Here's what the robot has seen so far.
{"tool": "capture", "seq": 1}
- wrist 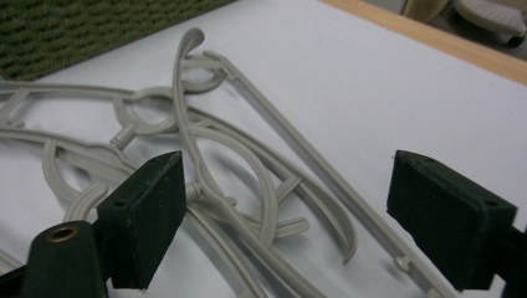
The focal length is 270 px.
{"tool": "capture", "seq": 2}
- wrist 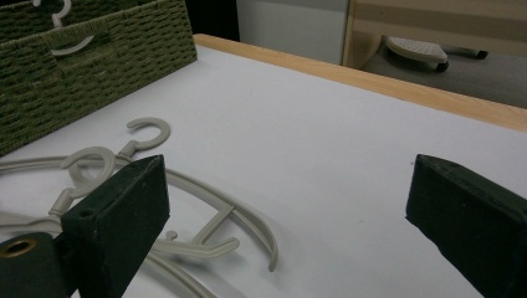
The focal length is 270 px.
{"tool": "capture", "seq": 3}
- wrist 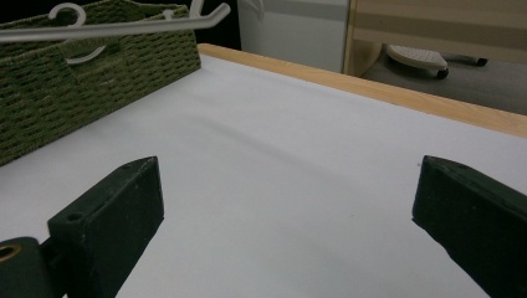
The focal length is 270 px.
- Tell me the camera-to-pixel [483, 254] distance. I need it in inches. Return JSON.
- {"value_in": 2.7}
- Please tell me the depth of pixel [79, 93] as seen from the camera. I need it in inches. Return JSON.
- {"value_in": 16.2}
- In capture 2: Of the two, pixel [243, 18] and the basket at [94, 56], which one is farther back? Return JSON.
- {"value": "pixel [243, 18]"}
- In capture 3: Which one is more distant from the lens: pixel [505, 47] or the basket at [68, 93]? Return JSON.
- {"value": "pixel [505, 47]"}
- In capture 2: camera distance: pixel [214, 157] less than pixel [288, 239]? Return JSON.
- {"value": false}
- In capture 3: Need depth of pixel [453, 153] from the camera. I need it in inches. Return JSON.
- {"value_in": 12.5}
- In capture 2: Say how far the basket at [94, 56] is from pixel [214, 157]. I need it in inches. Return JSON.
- {"value_in": 9.9}
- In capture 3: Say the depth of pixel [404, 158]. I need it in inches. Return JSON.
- {"value_in": 12.5}
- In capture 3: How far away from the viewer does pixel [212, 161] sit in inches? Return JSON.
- {"value_in": 13.5}
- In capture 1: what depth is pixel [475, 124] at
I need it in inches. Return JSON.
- {"value_in": 10.6}
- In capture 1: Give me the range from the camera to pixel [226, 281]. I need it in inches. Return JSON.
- {"value_in": 7.2}
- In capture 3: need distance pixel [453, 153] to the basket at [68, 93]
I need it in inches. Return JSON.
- {"value_in": 20.8}
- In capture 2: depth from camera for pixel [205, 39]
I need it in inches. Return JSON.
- {"value_in": 25.8}
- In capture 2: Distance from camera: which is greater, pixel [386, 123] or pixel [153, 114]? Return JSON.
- {"value": "pixel [153, 114]"}
